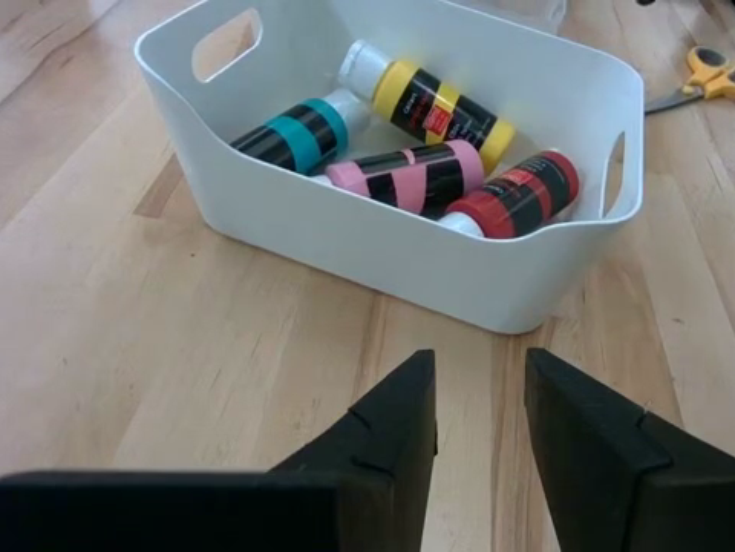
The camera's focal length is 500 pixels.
> Is the list [the pink-purple bottle at (406, 172), the red bottle at (519, 190)] already sorted by image x from largest to smallest, with x growing rightward?
1) no
2) yes
1) no
> Which side of the teal bottle at (294, 132), right or left from the camera's view, can a gripper come in from sideways with no risk of bumping the yellow-and-black bottle at (427, 105)?
1) right
2) left
2) left
> If an object at the centre and the red bottle at (519, 190) were listed from right to left, would the red bottle at (519, 190) be listed before or after the centre object?
1) after
2) before
2) before
> In the camera image, which way does the gripper travel when it goes straight from the yellow-and-black bottle at (427, 105) over to the teal bottle at (294, 132): left or right?
1) right
2) left
2) left
